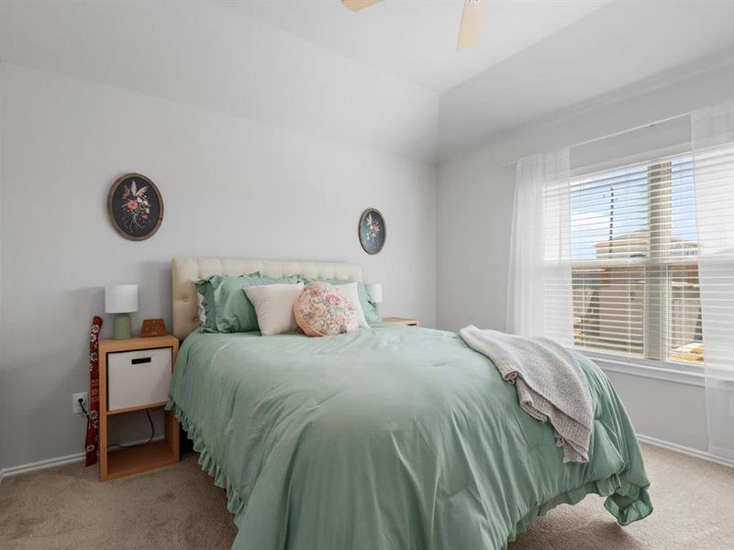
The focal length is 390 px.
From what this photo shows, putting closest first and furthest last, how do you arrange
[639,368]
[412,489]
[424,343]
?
1. [412,489]
2. [424,343]
3. [639,368]

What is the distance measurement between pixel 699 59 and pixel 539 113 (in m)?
1.05

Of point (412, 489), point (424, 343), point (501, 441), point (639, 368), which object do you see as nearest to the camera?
point (412, 489)

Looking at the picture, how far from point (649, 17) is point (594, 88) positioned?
584mm

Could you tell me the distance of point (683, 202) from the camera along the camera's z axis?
2759mm

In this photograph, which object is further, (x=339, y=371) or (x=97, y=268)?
(x=97, y=268)

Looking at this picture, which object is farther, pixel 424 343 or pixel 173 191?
pixel 173 191

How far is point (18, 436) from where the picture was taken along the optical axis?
2242 millimetres

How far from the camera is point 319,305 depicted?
245 centimetres

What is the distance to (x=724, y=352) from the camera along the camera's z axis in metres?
2.47

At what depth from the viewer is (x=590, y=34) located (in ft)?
8.60

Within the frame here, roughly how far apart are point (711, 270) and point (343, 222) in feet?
8.95

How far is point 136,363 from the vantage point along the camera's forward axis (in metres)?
2.26

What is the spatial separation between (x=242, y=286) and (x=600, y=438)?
2.13 metres

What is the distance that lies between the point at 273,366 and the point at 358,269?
2228mm

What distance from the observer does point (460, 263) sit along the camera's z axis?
13.9 feet

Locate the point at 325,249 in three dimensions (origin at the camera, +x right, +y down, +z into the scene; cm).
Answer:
(-39, -23, 362)

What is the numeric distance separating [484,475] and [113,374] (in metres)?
2.05

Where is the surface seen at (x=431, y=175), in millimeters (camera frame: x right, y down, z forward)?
(732, -1138, 4516)

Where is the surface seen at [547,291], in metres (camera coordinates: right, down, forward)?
(1.52, 0.14, 3.38)

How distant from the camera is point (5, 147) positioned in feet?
7.35

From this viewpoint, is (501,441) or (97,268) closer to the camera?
(501,441)

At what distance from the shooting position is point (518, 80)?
3.13m
